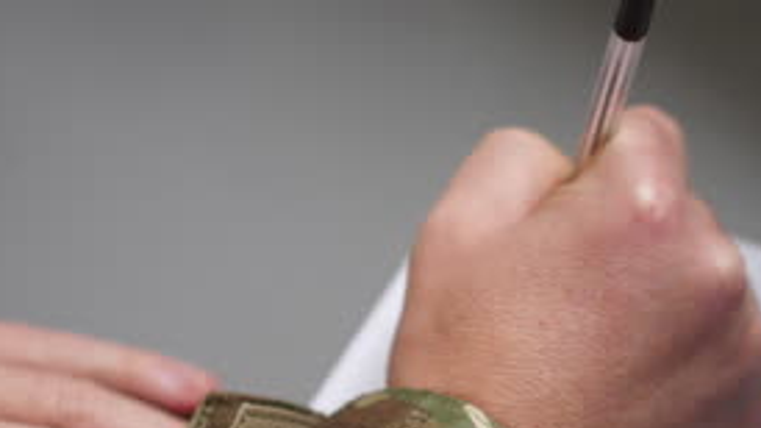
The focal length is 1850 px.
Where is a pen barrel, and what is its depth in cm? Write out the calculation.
Position in the image: (609, 93)
Edges: (581, 165), (629, 43)
Size in pixels = √((629 - 581)² + (165 - 43)²) = 131 px
Actual size ≈ 2.9 cm
Depth = focal length × actual size / size in pixels = 1850 × 2.9 / 131 = 41.0 cm
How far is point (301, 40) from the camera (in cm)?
51.7
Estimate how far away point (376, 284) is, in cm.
46.9
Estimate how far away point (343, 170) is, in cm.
48.9
